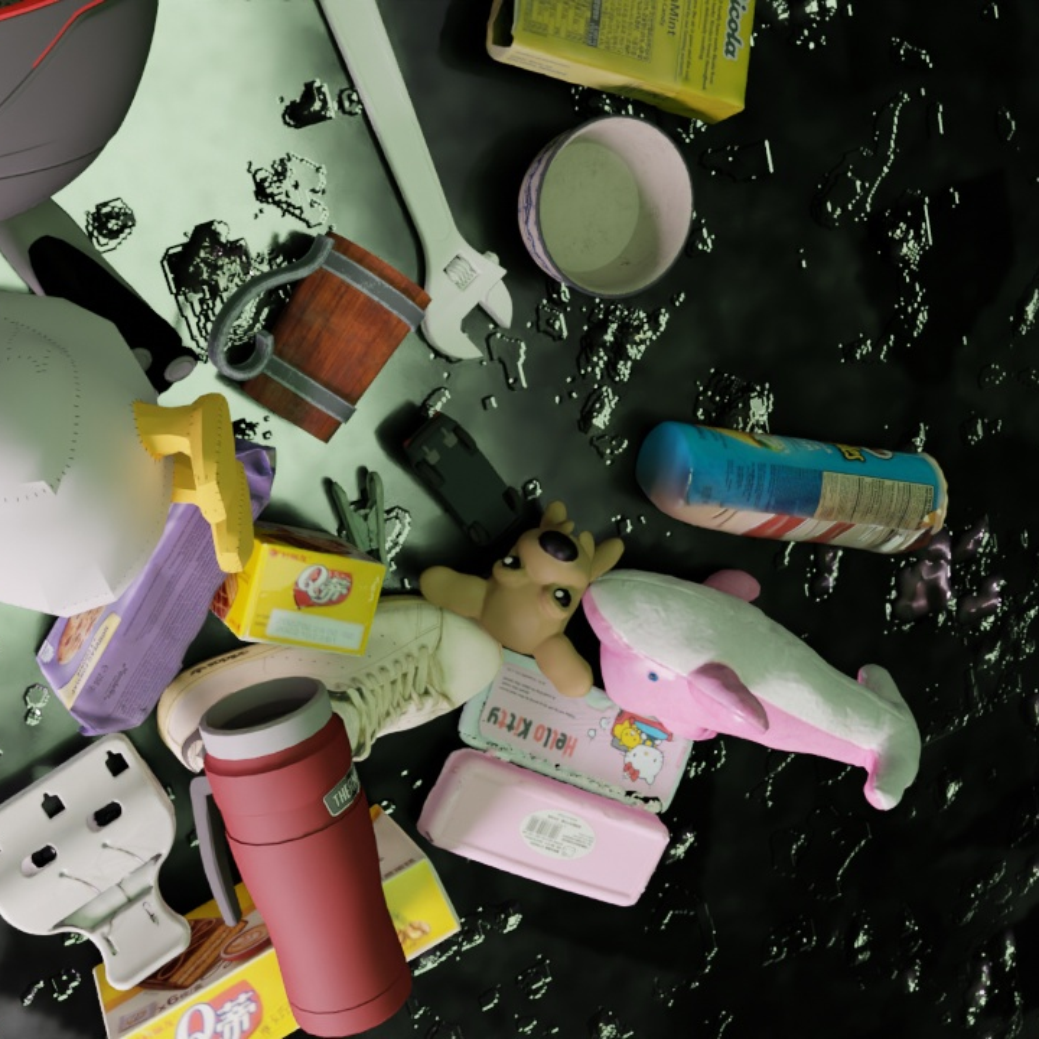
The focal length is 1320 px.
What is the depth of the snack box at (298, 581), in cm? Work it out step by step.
Edges: (226, 576), (377, 606)
Actual span across the line of sight ≈ 9.7 cm
Span in pixels = √((377 - 226)² + (606 - 576)²) = 154 px
Depth = focal length × actual span / span in pixels = 1320 × 9.7 / 154 = 83.1 cm
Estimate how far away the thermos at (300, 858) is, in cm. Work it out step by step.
Edges: (243, 688), (343, 1037)
Actual span across the line of sight ≈ 21.6 cm
Span in pixels = √((343 - 243)² + (1037 - 688)²) = 363 px
Depth = focal length × actual span / span in pixels = 1320 × 21.6 / 363 = 78.5 cm
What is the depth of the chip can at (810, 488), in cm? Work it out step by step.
Edges: (634, 471), (948, 512)
Actual span across the line of sight ≈ 23.2 cm
Span in pixels = √((948 - 634)² + (512 - 471)²) = 317 px
Depth = focal length × actual span / span in pixels = 1320 × 23.2 / 317 = 96.6 cm
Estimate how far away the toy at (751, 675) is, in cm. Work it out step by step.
Edges: (583, 609), (920, 732)
Actual span across the line of sight ≈ 26.0 cm
Span in pixels = √((920 - 583)² + (732 - 609)²) = 359 px
Depth = focal length × actual span / span in pixels = 1320 × 26.0 / 359 = 95.6 cm
